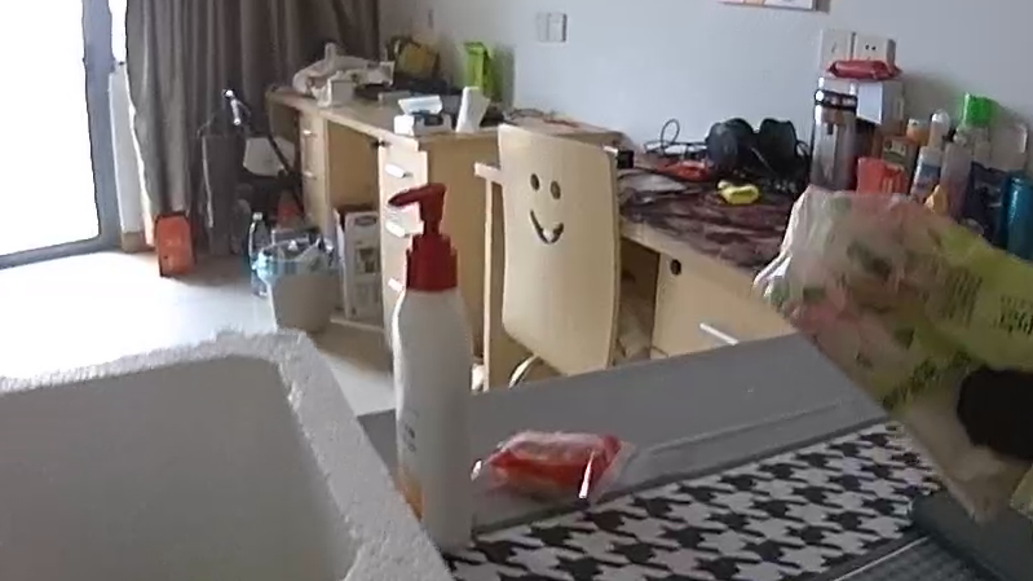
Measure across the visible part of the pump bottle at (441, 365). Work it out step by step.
Physical size ≈ 4.0 cm
Edge pixels: (393, 368), (471, 364)
Apparent size = sqrt((471 - 393)^2 + (368 - 364)^2) = 78 px
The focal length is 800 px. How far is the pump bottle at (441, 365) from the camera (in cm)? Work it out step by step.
Depth = focal length * physical size / apparent size = 800 * 4.0 / 78 = 41.0 cm
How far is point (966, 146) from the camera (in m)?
1.093
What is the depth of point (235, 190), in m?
3.139
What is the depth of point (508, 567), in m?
0.433
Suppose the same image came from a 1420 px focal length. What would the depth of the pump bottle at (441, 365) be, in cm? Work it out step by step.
Depth = focal length * physical size / apparent size = 1420 * 4.0 / 78 = 72.8 cm
